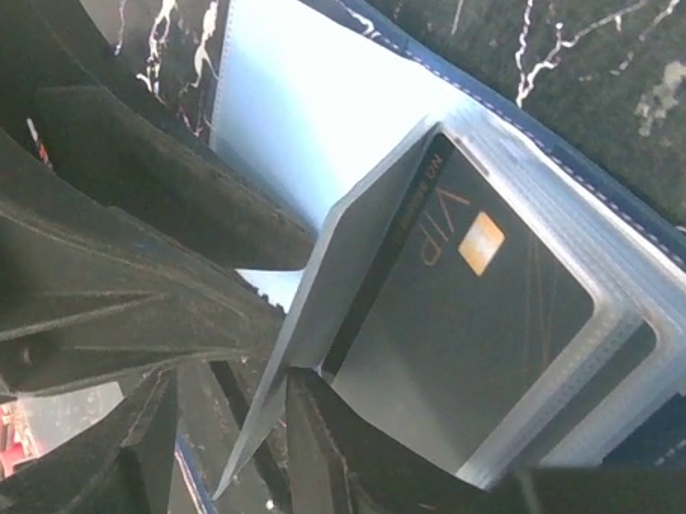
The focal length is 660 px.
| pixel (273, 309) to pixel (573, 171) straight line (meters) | 0.076 |
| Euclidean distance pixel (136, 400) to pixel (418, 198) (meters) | 0.078 |
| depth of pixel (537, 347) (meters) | 0.131 |
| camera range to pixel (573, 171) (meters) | 0.137 |
